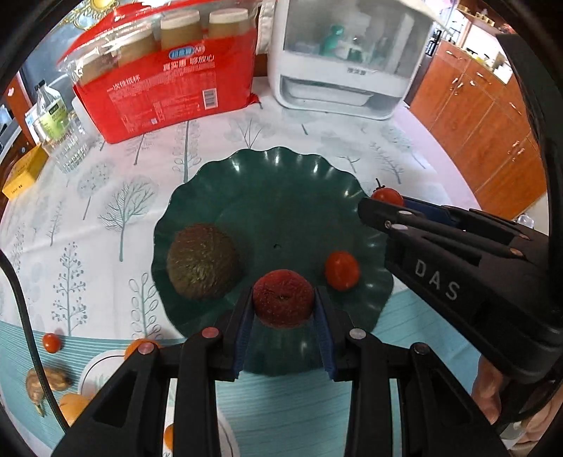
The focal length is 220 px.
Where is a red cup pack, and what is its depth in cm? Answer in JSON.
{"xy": [169, 77], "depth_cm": 21.4}
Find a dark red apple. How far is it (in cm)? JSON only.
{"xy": [283, 302], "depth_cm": 10.3}
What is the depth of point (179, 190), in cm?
21.3
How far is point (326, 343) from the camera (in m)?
0.082
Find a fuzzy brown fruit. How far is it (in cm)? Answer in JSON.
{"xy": [202, 262], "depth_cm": 15.2}
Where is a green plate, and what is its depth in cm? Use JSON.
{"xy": [281, 183], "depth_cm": 24.7}
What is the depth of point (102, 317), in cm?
16.7
